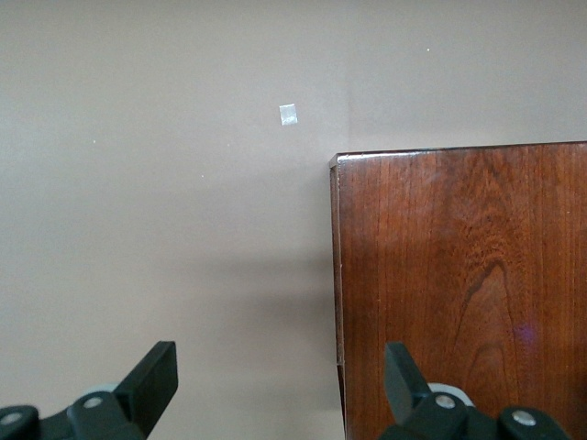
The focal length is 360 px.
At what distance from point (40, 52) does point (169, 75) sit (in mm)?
205

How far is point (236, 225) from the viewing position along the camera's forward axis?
0.57m

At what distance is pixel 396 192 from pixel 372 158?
0.136 ft

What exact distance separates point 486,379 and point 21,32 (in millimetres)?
795

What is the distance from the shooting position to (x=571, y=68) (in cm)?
52.1

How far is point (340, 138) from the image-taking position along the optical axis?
0.55m

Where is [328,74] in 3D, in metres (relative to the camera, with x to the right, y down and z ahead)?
(0.049, -0.226, 0.536)

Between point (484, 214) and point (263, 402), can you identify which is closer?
point (484, 214)

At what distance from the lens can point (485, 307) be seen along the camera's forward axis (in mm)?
362

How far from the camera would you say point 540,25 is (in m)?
0.52

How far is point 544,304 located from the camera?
36.0cm

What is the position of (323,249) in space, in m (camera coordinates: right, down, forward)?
(0.043, 0.041, 0.572)

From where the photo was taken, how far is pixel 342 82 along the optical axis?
53.7cm

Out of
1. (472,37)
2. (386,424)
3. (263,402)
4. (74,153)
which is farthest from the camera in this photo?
(263,402)

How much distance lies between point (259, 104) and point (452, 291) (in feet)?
1.25

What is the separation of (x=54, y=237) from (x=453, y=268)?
1.995 ft

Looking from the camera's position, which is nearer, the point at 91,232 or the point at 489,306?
the point at 489,306

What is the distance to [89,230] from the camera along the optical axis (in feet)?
1.92

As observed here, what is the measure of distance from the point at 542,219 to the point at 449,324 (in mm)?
139

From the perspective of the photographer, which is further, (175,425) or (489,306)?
(175,425)

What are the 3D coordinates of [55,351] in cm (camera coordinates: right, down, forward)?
(-42.1, 22.3, 61.5)

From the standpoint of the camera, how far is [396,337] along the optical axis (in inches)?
14.55

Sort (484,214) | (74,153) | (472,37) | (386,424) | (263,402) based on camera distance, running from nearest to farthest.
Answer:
(484,214) → (386,424) → (472,37) → (74,153) → (263,402)
